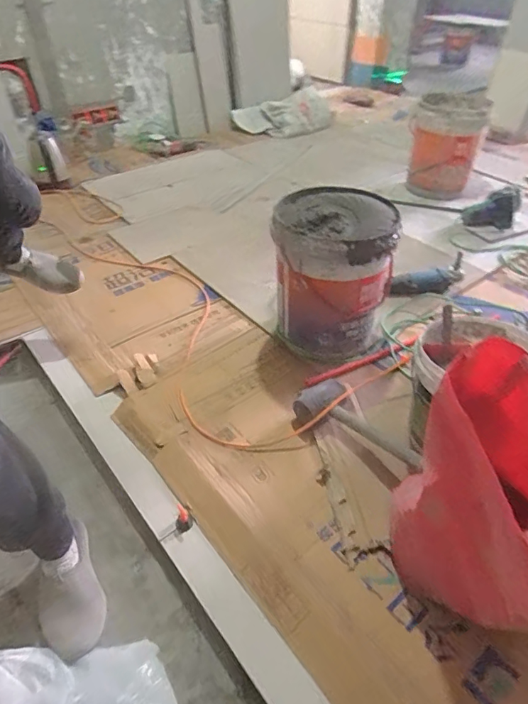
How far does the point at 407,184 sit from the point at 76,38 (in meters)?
1.526

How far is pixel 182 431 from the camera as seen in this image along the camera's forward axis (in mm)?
1048

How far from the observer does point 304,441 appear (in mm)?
1016

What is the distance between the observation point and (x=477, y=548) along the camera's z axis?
668 mm

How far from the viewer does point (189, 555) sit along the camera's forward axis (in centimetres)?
84.9

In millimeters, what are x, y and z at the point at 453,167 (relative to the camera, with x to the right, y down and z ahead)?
(718, -702, 1744)

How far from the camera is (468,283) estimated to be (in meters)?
1.375

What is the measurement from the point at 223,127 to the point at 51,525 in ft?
7.104

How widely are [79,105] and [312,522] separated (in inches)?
82.94

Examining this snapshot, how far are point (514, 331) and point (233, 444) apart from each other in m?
0.625

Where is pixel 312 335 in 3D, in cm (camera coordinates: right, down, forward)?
(12.5, -4.3, 118.5)

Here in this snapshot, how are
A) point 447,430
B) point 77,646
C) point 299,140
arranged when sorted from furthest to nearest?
point 299,140 → point 77,646 → point 447,430

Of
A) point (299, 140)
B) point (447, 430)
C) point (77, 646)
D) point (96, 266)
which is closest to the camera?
point (447, 430)

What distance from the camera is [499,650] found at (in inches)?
27.34

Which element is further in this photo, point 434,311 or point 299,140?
point 299,140

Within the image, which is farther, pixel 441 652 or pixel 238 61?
pixel 238 61

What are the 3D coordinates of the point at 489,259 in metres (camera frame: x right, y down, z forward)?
(0.699, -0.287, 1.424)

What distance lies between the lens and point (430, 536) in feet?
2.453

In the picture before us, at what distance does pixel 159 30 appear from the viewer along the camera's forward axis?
80.52 inches

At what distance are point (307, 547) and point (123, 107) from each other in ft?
7.094

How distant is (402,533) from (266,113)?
223.1cm

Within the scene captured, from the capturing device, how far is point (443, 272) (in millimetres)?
1413
